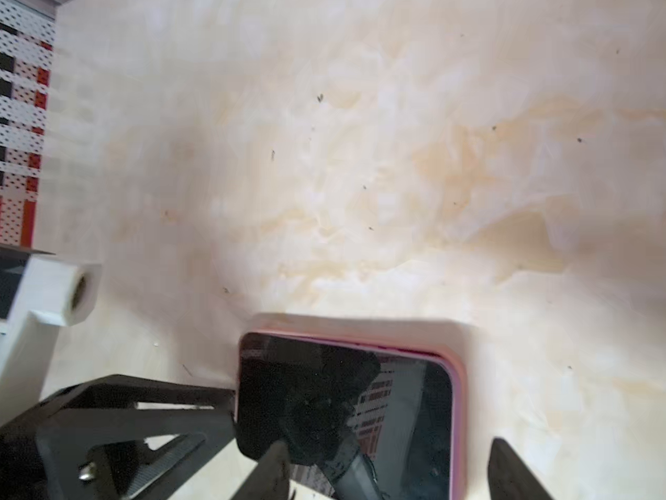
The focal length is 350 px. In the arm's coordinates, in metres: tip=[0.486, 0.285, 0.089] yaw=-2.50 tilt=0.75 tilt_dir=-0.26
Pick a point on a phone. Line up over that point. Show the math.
Phone: pixel (358, 401)
Going straight down, the gripper lands at: (460, 401)
Gap right in the picture ≈ -0.052 m
Gap up in the picture ≈ -0.006 m
Picture right, in the arm's axes = (cos(yaw), sin(yaw)) = (cos(-2.50), sin(-2.50)) = (-0.801, -0.598)
Picture up, in the arm's axes = (-sin(yaw), cos(yaw)) = (0.598, -0.801)
Move = gap right * picture right + gap up * picture up = -0.052 * (-0.801, -0.598) + (-0.006) * (0.598, -0.801) = (0.038, 0.036) m
Goal = tip + move = (0.486, 0.285) + (0.038, 0.036) = (0.524, 0.321) m
Length of the move = sqrt(0.038^2 + 0.036^2) = 0.052 m
Lined up before moving (within 0.02 m)? 0.052 >= 0.02, so no
